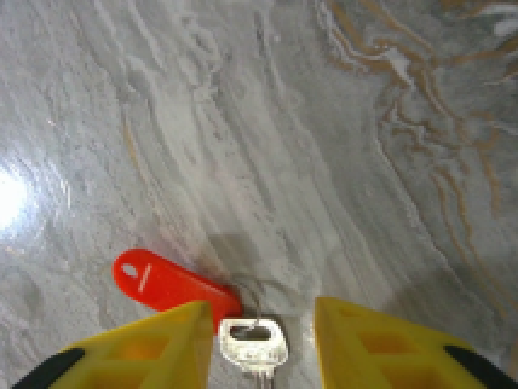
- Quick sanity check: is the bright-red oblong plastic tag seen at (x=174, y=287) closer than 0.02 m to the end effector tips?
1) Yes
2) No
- 2) No
